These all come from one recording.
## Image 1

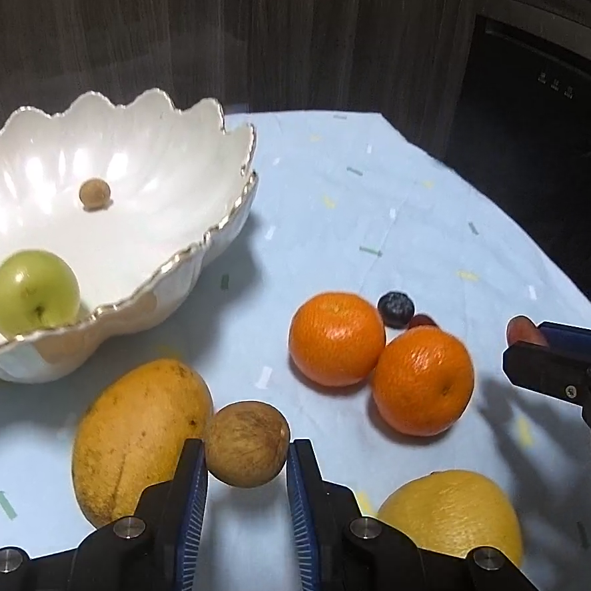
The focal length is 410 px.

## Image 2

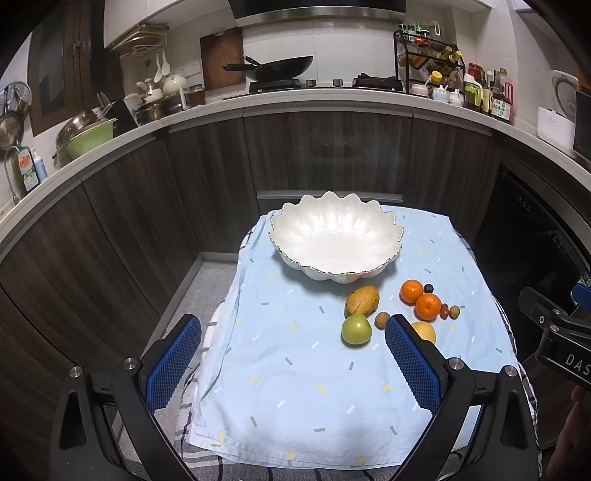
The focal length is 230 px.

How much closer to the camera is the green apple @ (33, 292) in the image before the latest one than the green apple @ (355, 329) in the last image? 144 millimetres
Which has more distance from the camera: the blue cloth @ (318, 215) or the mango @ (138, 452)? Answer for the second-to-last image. the blue cloth
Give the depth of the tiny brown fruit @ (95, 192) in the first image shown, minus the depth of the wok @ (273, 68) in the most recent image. -442 millimetres
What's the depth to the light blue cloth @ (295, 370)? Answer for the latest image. 306 millimetres
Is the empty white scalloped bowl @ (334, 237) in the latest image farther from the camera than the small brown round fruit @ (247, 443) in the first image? yes
